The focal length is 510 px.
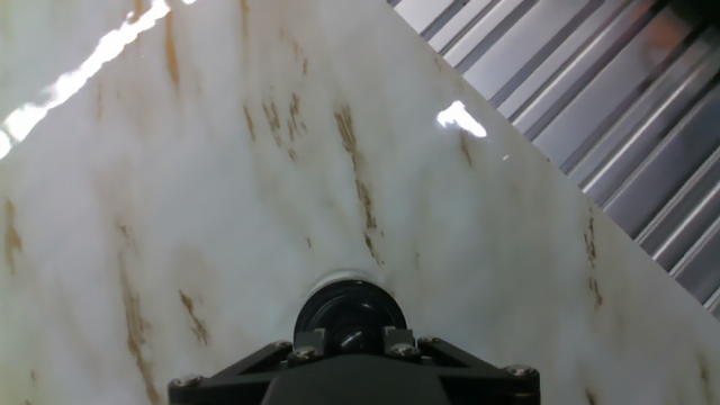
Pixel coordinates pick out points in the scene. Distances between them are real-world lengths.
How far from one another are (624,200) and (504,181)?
0.335 ft

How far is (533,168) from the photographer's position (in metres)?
0.41

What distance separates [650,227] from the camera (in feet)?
1.38

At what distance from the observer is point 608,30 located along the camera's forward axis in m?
0.43

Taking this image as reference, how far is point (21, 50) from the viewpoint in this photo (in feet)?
1.29

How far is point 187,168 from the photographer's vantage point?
1.293 feet

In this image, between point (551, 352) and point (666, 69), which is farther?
point (666, 69)

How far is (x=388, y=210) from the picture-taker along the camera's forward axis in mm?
403

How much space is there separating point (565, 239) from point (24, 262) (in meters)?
0.42

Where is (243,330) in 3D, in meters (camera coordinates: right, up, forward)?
(-0.091, -0.100, 0.387)

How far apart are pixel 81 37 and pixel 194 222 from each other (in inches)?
6.62

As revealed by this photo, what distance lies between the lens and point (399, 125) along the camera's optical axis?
40.9cm

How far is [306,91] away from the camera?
405 mm

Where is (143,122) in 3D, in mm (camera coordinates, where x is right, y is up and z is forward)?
(-170, 59, 394)

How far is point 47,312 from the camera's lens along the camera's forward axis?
378 millimetres

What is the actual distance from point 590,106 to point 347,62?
20.4 cm

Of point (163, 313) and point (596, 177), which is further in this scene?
point (596, 177)

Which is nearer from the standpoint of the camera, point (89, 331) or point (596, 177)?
point (89, 331)

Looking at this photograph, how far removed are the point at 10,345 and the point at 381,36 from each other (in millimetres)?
366

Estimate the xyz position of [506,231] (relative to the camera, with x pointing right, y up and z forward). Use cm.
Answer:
(11.5, -2.7, 40.8)

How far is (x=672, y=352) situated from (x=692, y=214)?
0.11 m
